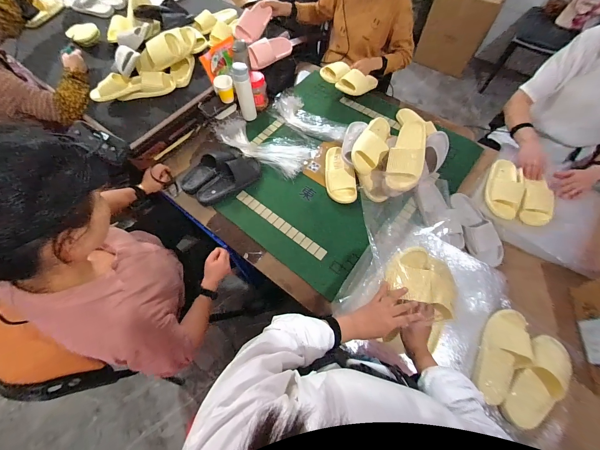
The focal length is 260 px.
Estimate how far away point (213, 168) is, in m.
0.97
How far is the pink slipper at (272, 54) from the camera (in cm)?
119.6
